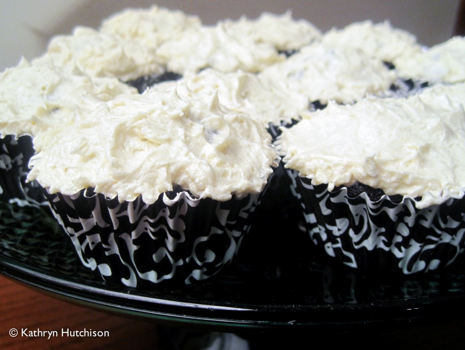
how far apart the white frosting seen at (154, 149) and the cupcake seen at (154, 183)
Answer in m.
0.011 meters.
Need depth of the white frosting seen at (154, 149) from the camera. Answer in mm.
176 millimeters.
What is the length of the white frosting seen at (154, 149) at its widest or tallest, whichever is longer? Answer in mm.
69 millimeters.
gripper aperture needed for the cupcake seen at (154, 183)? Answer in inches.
2.8 inches.
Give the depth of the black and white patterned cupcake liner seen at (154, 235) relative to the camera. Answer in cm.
18.1 centimeters.
